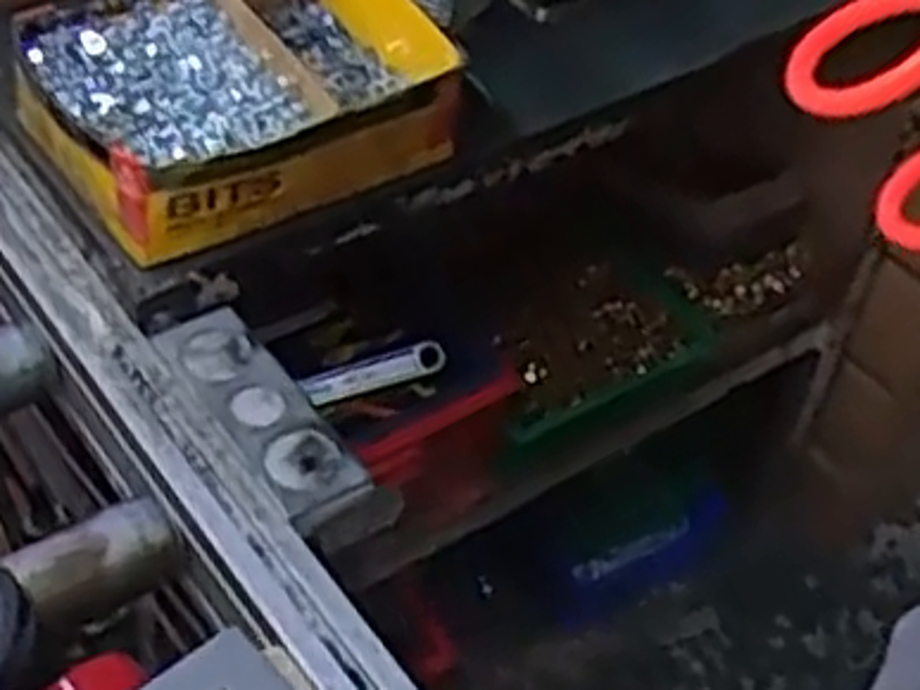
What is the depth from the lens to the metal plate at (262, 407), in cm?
82.3
